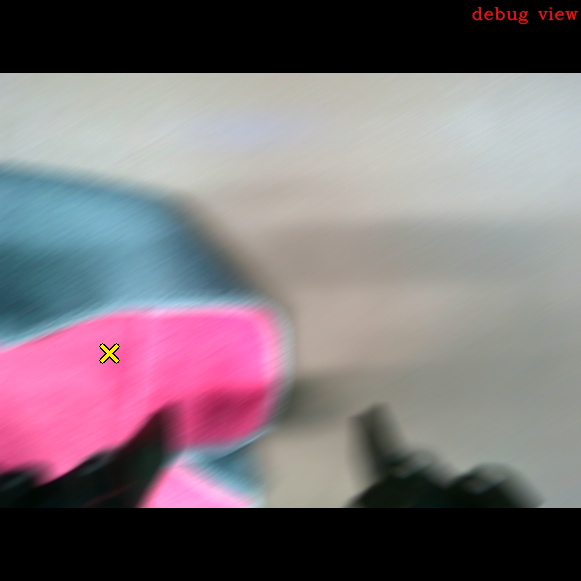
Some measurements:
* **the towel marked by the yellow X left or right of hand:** left
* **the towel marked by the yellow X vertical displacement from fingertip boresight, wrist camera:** up 2.7 centimeters
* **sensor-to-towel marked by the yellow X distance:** 17.5 centimeters
